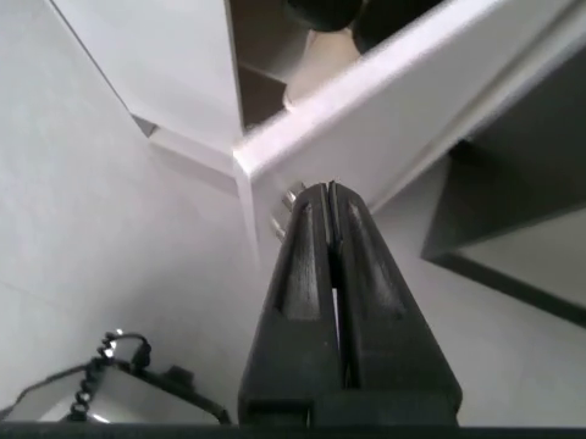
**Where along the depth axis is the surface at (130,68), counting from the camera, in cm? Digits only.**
65.5

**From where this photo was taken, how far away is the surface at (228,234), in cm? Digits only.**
100.0

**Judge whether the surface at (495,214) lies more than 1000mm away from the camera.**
no

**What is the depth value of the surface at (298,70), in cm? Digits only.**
64.0

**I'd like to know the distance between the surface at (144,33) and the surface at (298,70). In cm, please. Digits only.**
23.3

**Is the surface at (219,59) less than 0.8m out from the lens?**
yes

